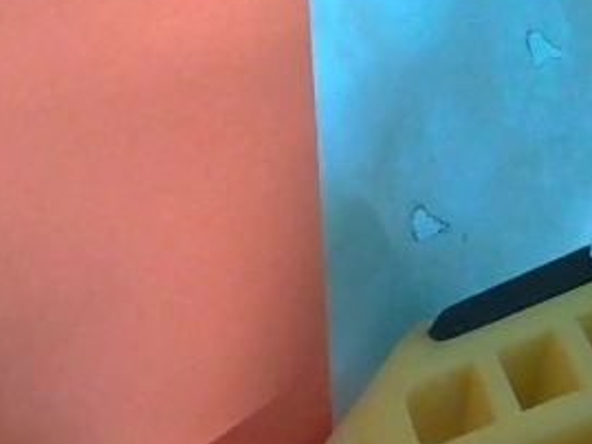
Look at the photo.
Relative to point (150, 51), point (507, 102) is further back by 7.2 centimeters.
